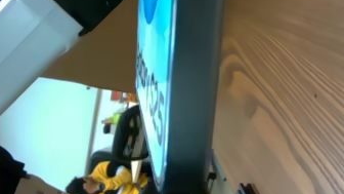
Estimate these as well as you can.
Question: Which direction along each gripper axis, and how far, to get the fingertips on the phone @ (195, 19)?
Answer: right: 0.003 metres; up: 0.058 metres; back: 0.026 metres

